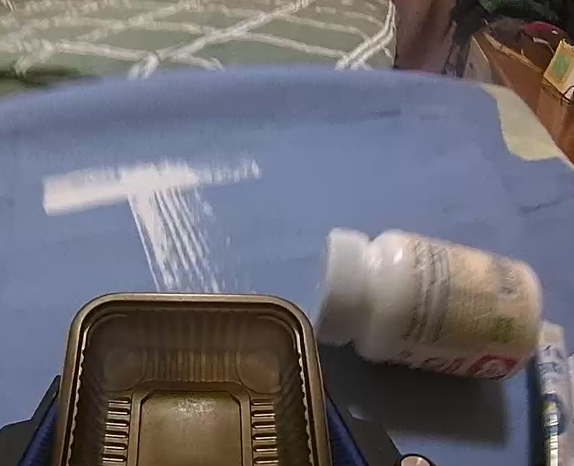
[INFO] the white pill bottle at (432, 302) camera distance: 5.1 inches
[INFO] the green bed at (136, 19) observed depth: 44.9 inches
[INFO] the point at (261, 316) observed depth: 4.4 inches
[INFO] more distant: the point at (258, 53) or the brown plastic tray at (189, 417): the point at (258, 53)
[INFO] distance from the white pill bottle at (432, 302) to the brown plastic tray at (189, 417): 3.3 inches
